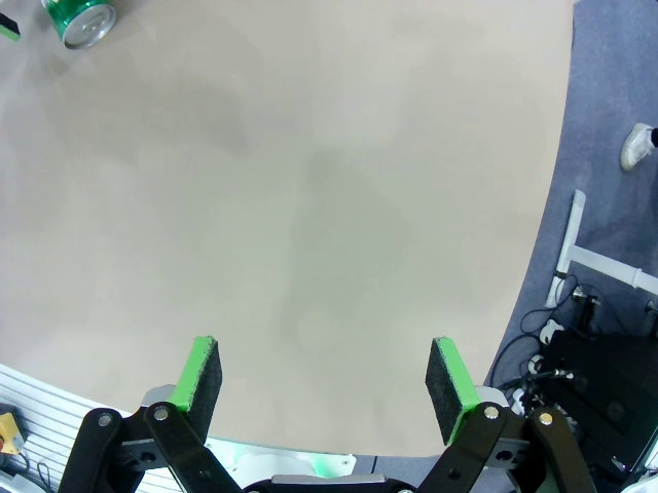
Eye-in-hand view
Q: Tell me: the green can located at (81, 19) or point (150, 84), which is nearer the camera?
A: the green can located at (81, 19)
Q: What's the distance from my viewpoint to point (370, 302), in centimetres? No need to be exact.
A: approx. 33 centimetres
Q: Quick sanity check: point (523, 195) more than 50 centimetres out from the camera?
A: no
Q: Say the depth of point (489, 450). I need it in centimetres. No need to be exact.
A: approx. 7 centimetres
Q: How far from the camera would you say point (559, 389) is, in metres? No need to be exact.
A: approx. 1.21 metres
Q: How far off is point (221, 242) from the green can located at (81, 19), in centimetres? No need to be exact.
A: approx. 23 centimetres
